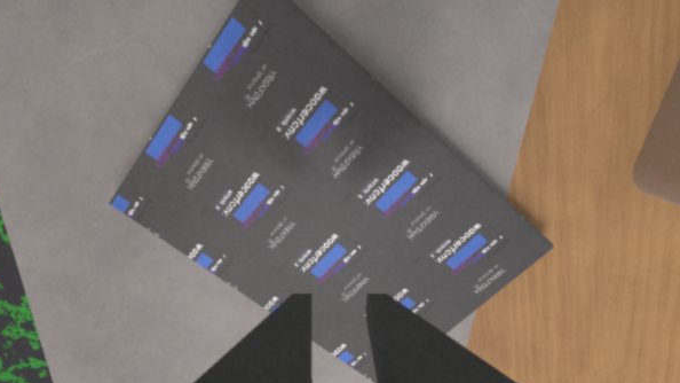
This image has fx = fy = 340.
Gripper aimed at the book, within 0.38 inches? (yes/no)
no
From the wrist camera, does the spot at (159,354) show up left or right of the gripper?
left
In the picture from the camera on the wrist, what's the up/down difference between the spot at (159,354) and the gripper's direction line (inches)?
down by 4.1 inches
Do you know how far the fingertips are from the spot at (112,262) (inches)?
6.3 inches
Looking down the gripper's axis, how far ahead of the tips is the book (inches)?
2.6 inches
